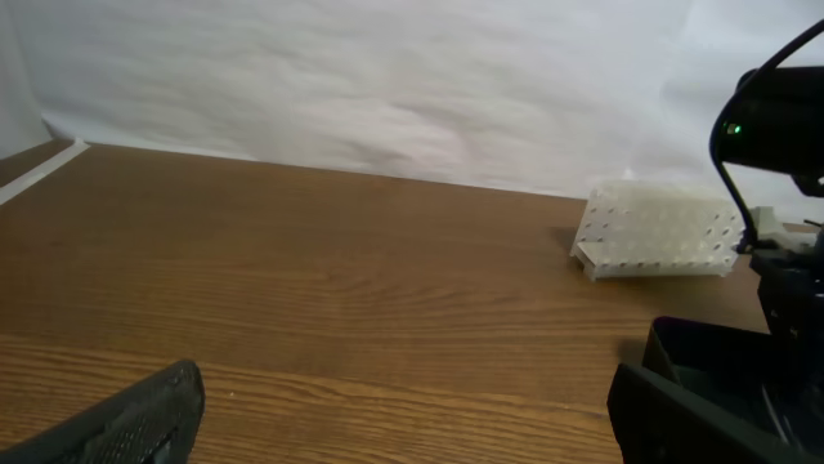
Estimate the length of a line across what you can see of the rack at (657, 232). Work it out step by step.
Actual size ≈ 10.2 cm
Opposite edges: (655, 183), (655, 275)
Size in pixels = 275 − 183 = 92 px
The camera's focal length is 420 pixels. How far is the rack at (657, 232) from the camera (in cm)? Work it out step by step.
Depth = focal length × actual size ÷ size in pixels = 420 × 10.2 ÷ 92 = 46.6 cm
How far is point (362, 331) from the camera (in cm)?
35.4
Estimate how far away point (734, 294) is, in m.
0.454
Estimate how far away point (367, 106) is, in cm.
59.2
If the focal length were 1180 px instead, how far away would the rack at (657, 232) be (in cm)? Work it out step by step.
Depth = focal length × actual size ÷ size in pixels = 1180 × 10.2 ÷ 92 = 130.8 cm
